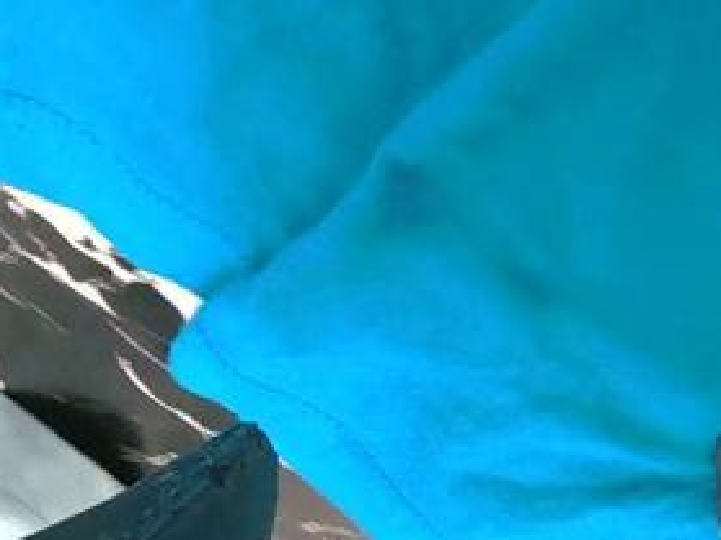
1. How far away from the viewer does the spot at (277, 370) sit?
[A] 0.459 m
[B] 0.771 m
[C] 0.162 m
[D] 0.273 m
C
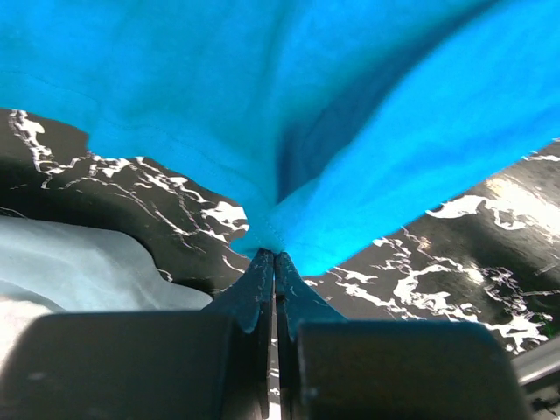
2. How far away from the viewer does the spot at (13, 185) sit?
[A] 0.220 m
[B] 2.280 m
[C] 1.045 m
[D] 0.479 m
A
